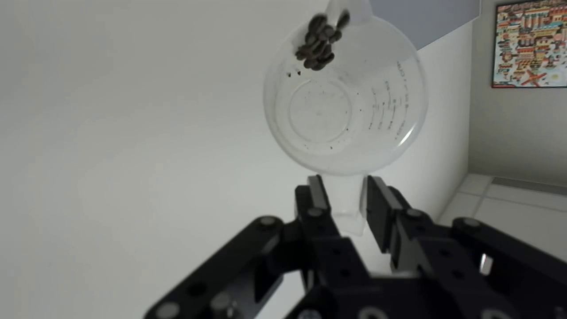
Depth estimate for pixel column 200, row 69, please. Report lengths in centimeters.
47.7 centimeters.

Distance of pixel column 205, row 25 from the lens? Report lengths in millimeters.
477 millimeters.

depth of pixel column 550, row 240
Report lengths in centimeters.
163.6 centimeters.

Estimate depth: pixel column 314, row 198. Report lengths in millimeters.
145 millimeters.

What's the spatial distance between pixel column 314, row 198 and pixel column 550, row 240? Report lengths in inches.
80.0 inches.

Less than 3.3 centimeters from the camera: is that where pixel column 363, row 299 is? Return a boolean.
False

